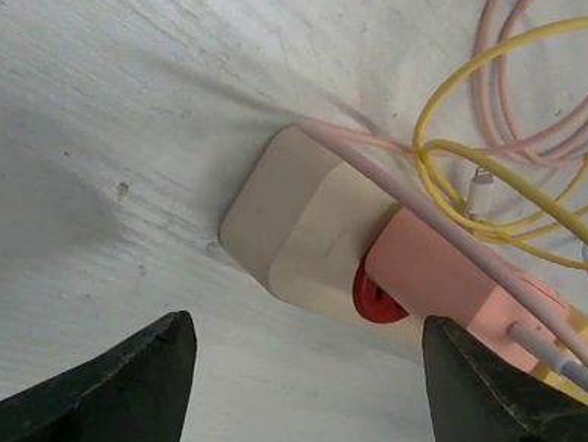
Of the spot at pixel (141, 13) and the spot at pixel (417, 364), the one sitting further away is the spot at pixel (417, 364).
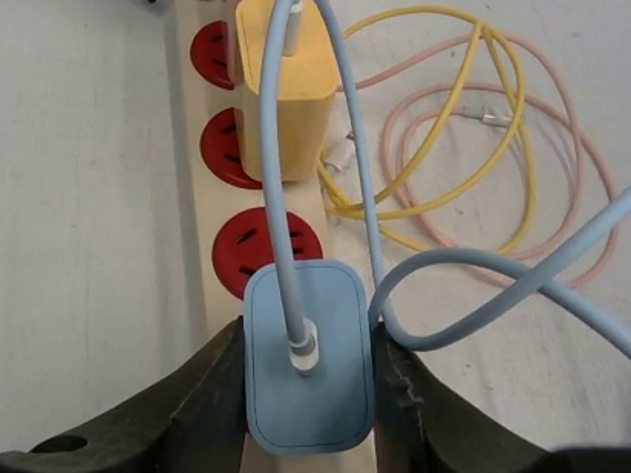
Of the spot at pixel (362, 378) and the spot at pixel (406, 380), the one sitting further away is the spot at pixel (362, 378).
